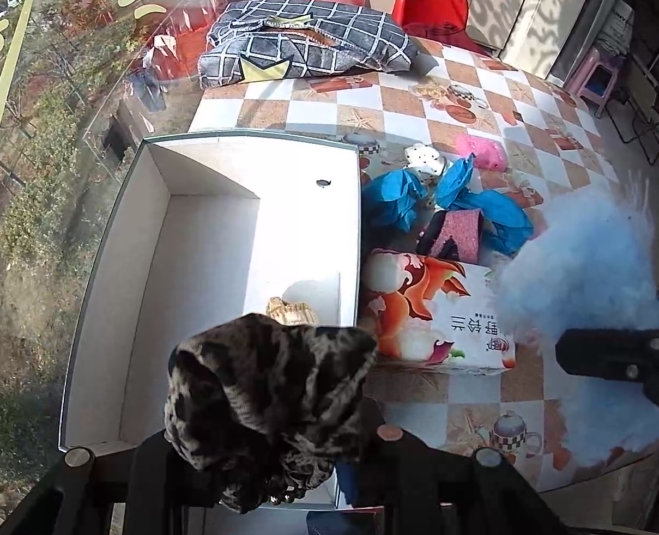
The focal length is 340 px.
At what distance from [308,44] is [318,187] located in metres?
0.25

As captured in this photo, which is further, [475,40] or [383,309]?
[475,40]

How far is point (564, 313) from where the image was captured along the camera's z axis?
0.10 m

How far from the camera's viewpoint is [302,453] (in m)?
0.07

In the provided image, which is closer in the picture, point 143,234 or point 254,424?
point 254,424

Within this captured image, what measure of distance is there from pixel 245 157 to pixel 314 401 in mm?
288

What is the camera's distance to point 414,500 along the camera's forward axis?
5.7 centimetres

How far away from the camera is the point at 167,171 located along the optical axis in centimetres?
31.5

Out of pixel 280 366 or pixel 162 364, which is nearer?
pixel 280 366

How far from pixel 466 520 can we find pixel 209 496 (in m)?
0.06

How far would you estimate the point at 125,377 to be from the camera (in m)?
0.27

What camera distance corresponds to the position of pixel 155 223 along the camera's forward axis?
32.0cm

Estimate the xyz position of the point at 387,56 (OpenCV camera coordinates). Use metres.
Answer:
(0.096, -0.309, 0.419)

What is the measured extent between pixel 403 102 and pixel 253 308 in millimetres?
374

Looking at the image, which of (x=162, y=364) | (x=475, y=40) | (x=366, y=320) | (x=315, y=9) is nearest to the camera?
(x=366, y=320)

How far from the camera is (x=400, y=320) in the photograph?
259 millimetres

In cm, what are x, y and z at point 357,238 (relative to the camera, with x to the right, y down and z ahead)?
(2.1, -2.2, 24.9)

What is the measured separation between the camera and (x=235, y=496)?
0.07 metres

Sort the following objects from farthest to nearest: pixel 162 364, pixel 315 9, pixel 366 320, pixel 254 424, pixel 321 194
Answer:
pixel 315 9 > pixel 321 194 > pixel 162 364 > pixel 366 320 > pixel 254 424

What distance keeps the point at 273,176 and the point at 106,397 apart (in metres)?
0.27

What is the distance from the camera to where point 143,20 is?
0.38m

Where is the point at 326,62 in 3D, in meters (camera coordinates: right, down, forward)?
(0.005, -0.302, 0.427)

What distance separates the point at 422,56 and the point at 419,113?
178mm
